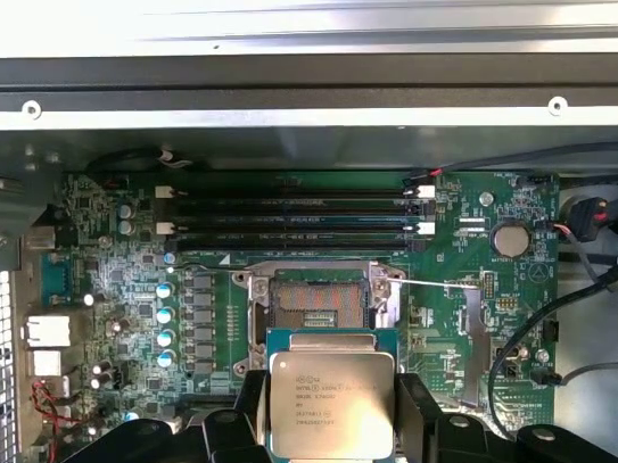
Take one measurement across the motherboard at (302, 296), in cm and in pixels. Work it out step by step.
Real span: about 30.5 cm
Edge pixels: (42, 308), (556, 285)
Span in the image = sqrt((556 - 42)^2 + (308 - 285)^2) = 515 px
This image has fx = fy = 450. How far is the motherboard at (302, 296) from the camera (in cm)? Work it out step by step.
Depth = focal length * real span / span in the image = 450 * 30.5 / 515 = 26.7 cm
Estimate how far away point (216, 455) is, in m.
0.087
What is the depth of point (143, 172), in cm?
26.8
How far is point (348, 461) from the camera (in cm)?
13.8
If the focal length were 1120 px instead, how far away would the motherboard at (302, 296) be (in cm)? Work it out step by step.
Depth = focal length * real span / span in the image = 1120 * 30.5 / 515 = 66.3 cm
